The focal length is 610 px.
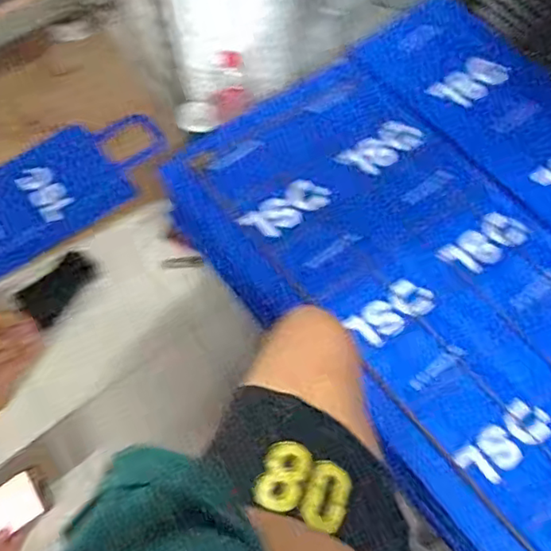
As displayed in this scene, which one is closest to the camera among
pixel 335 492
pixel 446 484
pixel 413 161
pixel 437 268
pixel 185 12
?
pixel 335 492

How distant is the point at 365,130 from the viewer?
42.04 inches

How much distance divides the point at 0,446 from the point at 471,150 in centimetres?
102.5

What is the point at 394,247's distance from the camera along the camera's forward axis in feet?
3.153

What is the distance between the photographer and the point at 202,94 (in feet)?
4.207

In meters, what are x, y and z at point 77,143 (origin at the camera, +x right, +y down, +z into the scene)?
(-0.442, -0.295, 1.362)

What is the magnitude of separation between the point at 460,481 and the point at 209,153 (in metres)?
0.628

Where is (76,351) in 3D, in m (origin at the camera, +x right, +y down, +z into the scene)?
(-0.391, 0.149, 1.205)

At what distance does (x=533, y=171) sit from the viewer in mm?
1040

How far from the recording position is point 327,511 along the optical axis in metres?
0.539

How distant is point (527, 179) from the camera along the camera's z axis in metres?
1.035

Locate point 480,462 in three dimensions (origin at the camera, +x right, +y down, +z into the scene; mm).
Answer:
(279, 254, 825)

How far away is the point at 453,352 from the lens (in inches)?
35.11

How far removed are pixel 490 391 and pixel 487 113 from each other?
0.506 meters

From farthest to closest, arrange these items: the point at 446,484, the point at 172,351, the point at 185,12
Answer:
the point at 185,12 > the point at 172,351 > the point at 446,484

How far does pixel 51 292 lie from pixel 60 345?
0.373 feet

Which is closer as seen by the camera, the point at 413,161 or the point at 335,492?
the point at 335,492

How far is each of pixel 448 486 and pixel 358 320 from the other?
0.261 meters

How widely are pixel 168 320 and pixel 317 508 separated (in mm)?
713

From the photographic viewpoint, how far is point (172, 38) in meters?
1.201

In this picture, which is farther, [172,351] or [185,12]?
[185,12]

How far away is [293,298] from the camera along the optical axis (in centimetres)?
93.7

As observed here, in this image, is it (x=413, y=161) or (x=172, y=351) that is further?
(x=172, y=351)
